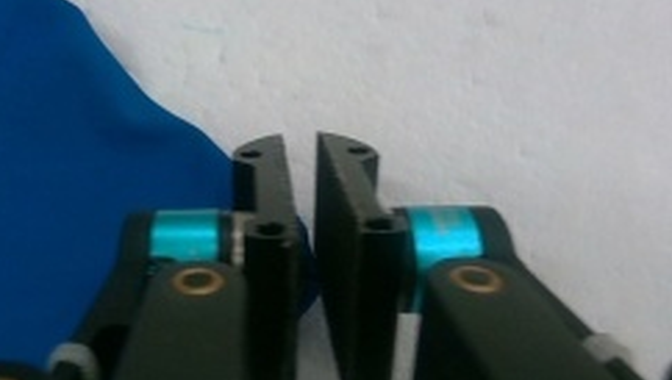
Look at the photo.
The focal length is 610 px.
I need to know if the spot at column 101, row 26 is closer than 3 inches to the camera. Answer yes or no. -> no
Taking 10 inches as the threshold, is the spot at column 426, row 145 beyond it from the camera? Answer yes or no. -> no
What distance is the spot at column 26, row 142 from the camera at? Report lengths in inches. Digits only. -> 5.0
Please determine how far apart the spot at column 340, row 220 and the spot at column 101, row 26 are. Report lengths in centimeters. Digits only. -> 9.7
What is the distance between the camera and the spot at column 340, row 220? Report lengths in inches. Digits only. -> 3.5
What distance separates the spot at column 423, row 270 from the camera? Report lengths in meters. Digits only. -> 0.083
